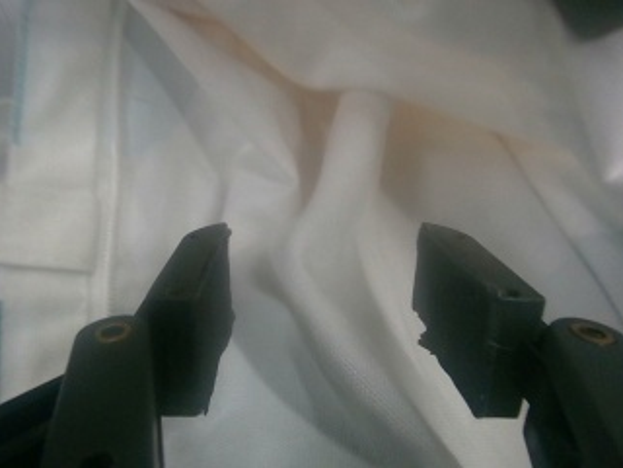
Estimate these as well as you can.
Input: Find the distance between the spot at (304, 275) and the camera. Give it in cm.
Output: 15.1 cm
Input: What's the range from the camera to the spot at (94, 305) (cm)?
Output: 13.8 cm
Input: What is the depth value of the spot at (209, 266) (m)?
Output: 0.081 m
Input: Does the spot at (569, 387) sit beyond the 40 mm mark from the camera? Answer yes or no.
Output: yes
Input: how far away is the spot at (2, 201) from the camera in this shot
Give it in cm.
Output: 13.8 cm
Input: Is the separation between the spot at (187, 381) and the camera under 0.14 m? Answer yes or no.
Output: yes
